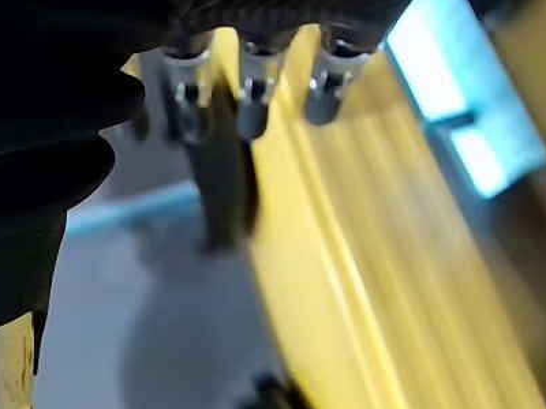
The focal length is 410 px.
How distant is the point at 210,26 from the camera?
0.085m

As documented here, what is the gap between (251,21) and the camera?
0.283 ft

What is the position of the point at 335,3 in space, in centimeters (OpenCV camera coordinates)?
(1.3, -4.2, 8.7)

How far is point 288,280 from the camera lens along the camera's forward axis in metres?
0.307

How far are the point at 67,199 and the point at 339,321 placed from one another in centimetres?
18.1

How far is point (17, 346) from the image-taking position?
7.5cm

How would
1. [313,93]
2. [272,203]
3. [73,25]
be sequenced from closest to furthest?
[73,25] < [313,93] < [272,203]

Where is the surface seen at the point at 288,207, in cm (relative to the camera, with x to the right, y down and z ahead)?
(0.9, 0.2, 25.2)

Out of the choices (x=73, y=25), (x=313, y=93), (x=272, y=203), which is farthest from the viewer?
(x=272, y=203)

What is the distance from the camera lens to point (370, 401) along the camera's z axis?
21.1 centimetres

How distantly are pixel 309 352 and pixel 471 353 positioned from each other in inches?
4.73

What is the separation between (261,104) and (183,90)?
3.2 centimetres

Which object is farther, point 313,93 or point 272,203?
point 272,203

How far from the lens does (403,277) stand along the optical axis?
0.212 metres

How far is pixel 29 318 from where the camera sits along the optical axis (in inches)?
2.96

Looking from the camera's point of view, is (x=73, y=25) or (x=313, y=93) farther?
(x=313, y=93)

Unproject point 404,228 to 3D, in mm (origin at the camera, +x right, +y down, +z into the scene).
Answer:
(64, 12, 218)

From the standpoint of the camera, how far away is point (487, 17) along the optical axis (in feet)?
2.085

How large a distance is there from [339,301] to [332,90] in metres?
0.110

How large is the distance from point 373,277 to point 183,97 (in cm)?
12.8

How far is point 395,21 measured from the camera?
99 millimetres

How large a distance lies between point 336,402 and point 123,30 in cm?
27.2
